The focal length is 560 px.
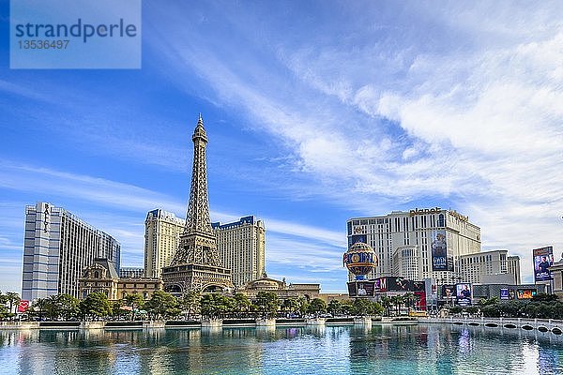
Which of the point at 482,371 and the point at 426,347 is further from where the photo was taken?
the point at 426,347

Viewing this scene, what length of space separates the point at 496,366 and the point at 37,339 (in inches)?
2352

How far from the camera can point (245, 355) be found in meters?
60.6

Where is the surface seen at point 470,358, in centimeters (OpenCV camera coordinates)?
(1951, 1767, 5800)

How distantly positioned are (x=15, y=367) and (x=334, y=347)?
36680 millimetres

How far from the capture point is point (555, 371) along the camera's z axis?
160 ft

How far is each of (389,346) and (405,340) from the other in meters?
8.52

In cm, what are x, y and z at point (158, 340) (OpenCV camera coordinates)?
(-1703, 2117, 7756)

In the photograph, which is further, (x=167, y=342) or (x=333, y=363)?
(x=167, y=342)

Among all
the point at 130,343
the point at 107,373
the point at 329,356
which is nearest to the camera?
the point at 107,373

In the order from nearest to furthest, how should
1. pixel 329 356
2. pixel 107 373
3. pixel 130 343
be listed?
pixel 107 373 < pixel 329 356 < pixel 130 343

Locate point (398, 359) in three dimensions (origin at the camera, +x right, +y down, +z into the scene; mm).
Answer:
(12017, 17712, 57812)

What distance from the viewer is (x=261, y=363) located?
55156 mm

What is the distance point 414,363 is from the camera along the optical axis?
55125 millimetres

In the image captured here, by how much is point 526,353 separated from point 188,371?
36.9 meters

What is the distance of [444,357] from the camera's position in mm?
59406

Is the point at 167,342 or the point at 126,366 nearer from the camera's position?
the point at 126,366

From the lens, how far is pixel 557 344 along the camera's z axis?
69750 millimetres

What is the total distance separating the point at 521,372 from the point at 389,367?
11.4 m

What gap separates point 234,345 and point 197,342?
636cm

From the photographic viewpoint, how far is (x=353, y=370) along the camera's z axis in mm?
51156

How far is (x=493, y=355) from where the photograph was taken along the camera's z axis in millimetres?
60094

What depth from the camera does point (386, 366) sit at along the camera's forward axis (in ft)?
175
